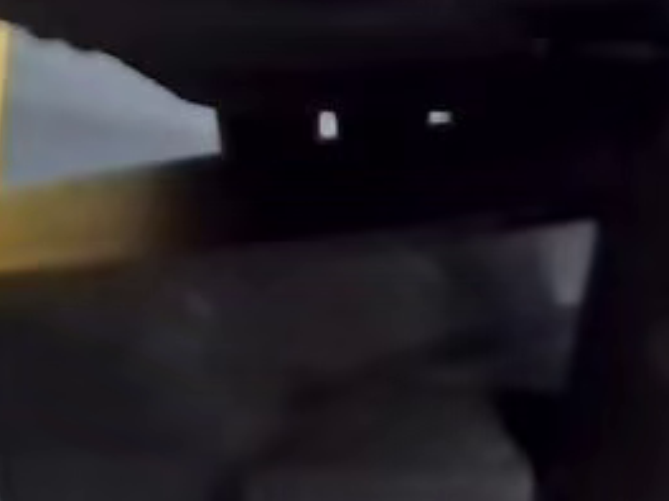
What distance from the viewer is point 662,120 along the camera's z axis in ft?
0.185

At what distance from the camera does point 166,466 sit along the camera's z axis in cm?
11.1

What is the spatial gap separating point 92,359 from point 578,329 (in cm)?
6.4

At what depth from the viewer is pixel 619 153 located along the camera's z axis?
0.064 meters

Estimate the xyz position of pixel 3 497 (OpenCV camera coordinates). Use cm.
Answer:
(-4.9, 3.7, 11.5)

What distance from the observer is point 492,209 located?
0.074 metres

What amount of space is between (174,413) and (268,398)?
0.013 metres

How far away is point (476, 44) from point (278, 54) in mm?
15

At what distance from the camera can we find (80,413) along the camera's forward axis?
0.350 ft

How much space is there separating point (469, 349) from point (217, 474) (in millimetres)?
42

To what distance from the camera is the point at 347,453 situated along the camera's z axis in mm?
109

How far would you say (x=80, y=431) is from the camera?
0.356 feet

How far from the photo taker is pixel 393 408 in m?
0.105

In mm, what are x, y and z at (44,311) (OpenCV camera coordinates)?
(-36, 8, 98)

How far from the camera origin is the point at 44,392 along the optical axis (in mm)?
105

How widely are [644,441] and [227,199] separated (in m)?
0.048

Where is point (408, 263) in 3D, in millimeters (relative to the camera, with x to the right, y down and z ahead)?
(9, 2, 92)
